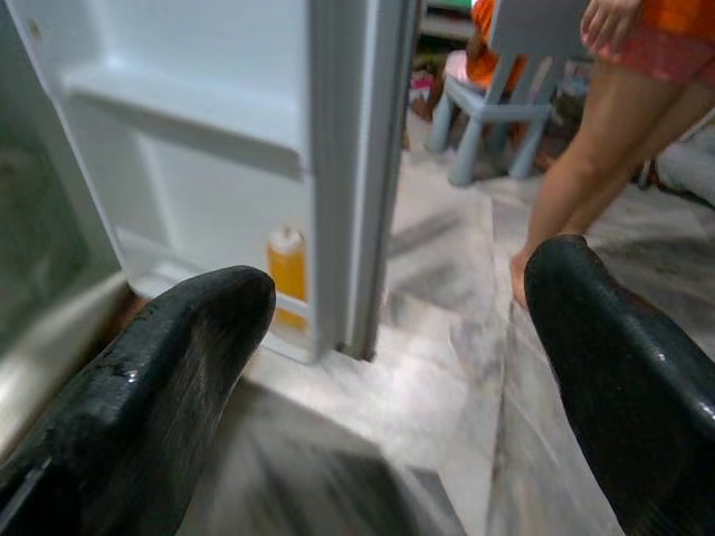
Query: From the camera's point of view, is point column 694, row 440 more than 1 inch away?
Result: yes
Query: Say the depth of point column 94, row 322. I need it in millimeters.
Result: That's 663 millimeters.
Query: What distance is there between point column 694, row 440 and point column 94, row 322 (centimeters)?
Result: About 73.9 centimeters apart.
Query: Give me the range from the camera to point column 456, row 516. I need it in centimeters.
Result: The camera is 80.0 centimeters from point column 456, row 516.
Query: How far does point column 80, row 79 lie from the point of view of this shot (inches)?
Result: About 19.6 inches.
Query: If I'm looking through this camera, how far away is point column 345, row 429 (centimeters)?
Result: It's about 88.6 centimeters away.
